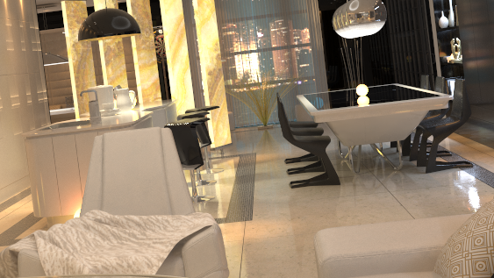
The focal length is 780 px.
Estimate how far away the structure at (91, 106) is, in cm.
751.6
